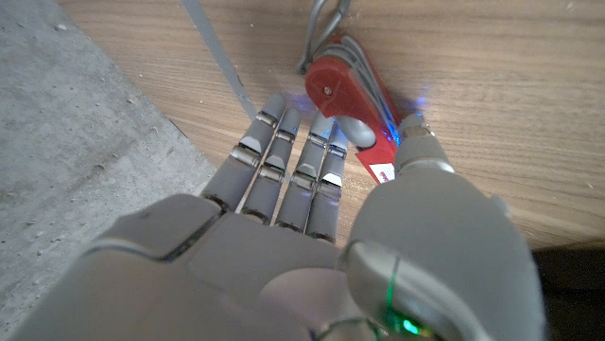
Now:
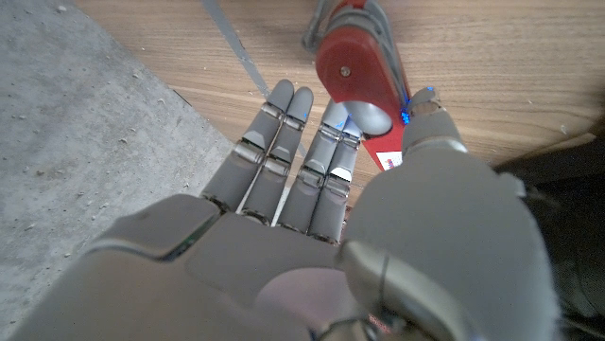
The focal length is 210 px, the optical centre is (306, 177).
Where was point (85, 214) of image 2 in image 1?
[30, 248]
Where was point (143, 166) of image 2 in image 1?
[118, 196]
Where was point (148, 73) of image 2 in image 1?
[145, 100]
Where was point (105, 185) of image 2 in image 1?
[65, 214]
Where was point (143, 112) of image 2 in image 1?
[130, 138]
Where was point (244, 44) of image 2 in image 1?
[242, 81]
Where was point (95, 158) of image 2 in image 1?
[60, 183]
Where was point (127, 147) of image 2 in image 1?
[103, 173]
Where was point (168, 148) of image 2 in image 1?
[153, 178]
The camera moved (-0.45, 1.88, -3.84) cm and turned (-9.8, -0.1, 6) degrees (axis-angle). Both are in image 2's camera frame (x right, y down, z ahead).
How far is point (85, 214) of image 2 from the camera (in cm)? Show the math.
In image 1: (30, 248)
Lens distortion: small, but non-square pixels can throw off triangulation
Estimated depth ~ 30.9 cm
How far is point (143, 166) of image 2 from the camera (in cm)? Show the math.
In image 1: (118, 196)
Lens distortion: small
With the camera's turn undone = (118, 196) rotated by (9.8, 0.1, -6) degrees = (121, 179)
Shift in x = 121 - 143 = -22 px
Pixels from centre = 121 - 306 = -185 px
Depth = (focal length * move right - pixels from centre * move ahead) / shift = (210 * (-0.45) - (-185) * (-3.84)) / (-22) = (-94.5 - 710.4) / (-22) = -804.9 / (-22) = 36.6 cm
